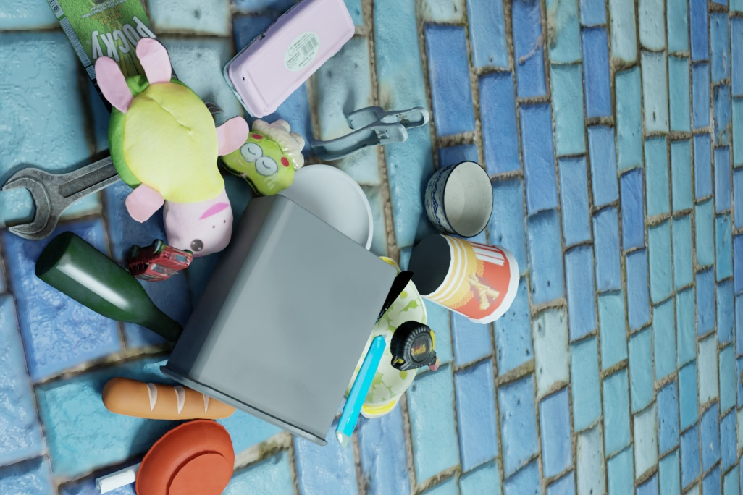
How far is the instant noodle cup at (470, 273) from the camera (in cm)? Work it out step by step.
Edge pixels: (408, 265), (517, 290)
True size ≈ 16.8 cm
Size in pixels = √((517 - 408)² + (290 - 265)²) = 112 px
Focal length ≈ 660 px
Distance from the camera = focal length × true size / size in pixels = 660 × 16.8 / 112 = 99.0 cm
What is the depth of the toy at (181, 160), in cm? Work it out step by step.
Edge pixels: (146, 37), (209, 255)
True size ≈ 23.8 cm
Size in pixels = √((209 - 146)² + (255 - 37)²) = 227 px
Distance from the camera = focal length × true size / size in pixels = 660 × 23.8 / 227 = 69.2 cm
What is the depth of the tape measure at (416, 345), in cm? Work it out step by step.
Edge pixels: (413, 320), (413, 369)
True size ≈ 6.6 cm
Size in pixels = 369 - 320 = 49 px
Distance from the camera = focal length × true size / size in pixels = 660 × 6.6 / 49 = 88.9 cm
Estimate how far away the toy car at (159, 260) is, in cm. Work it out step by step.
Edge pixels: (127, 259), (192, 259)
True size ≈ 7.0 cm
Size in pixels = 192 - 127 = 65 px
Distance from the camera = focal length × true size / size in pixels = 660 × 7.0 / 65 = 71.1 cm
